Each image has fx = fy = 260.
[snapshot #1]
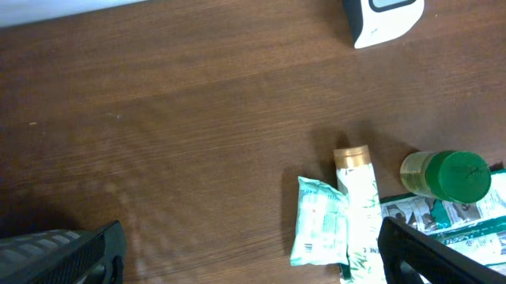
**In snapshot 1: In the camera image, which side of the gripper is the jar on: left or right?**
right

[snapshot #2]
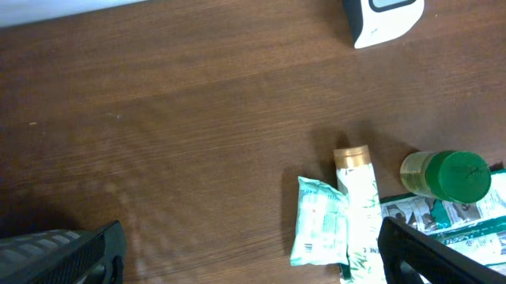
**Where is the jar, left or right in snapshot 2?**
right

